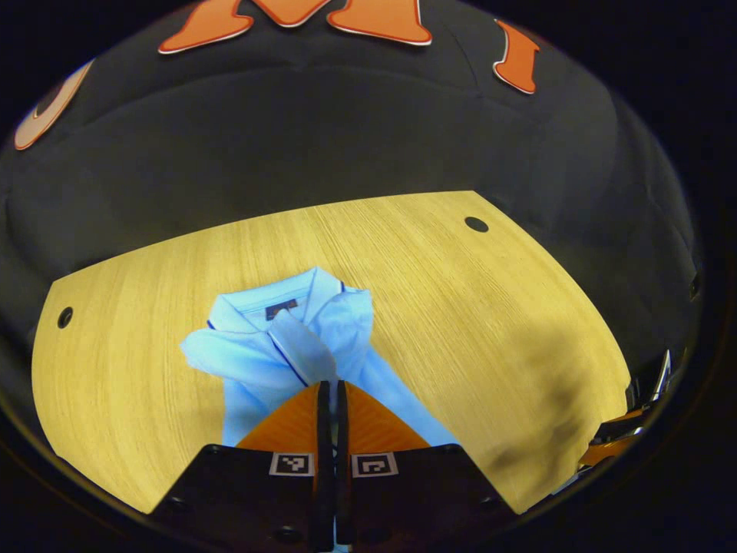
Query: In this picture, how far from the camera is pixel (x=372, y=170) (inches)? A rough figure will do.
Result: 17 in.
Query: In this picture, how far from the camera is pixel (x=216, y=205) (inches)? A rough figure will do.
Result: 14 in.
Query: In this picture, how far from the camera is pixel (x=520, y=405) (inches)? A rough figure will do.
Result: 8 in.
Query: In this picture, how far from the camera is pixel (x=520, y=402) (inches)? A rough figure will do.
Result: 9 in.
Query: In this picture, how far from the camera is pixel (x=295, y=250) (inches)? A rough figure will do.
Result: 14 in.
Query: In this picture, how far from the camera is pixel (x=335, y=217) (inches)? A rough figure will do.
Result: 17 in.
